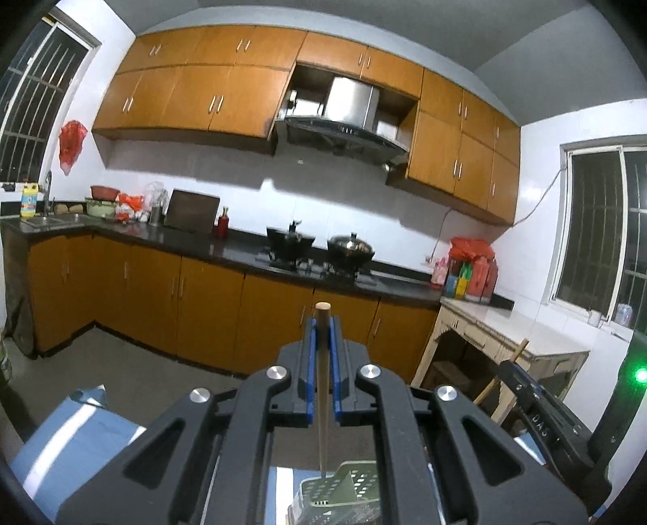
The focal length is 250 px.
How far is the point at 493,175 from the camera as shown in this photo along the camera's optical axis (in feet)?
5.12

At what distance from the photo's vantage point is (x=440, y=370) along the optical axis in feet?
3.99

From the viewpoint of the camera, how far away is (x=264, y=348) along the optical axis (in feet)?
4.51

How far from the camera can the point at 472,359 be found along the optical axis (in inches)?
54.61

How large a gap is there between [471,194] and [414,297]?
0.93 meters

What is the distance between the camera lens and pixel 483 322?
3.315 feet

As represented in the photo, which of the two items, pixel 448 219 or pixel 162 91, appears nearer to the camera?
pixel 162 91

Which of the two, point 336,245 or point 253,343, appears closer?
point 253,343

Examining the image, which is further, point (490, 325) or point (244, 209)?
point (244, 209)

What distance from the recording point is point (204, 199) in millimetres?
1689

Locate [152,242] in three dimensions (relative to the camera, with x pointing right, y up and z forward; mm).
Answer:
(-991, 118, 1192)

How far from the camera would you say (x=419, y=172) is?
58.92 inches

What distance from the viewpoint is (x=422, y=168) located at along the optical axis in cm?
149.4

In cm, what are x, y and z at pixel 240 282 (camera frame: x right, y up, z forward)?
(-44.5, -10.2, 128.8)

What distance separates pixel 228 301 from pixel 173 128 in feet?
4.03

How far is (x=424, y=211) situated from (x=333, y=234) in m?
0.80

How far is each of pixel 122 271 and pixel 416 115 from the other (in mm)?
2226

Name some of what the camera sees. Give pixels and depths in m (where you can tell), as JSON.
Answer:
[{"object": "wooden chopstick", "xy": [323, 388]}, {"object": "stove", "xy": [311, 266], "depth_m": 1.512}, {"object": "dark counter", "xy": [226, 250]}, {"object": "green perforated utensil holder", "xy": [344, 491]}]
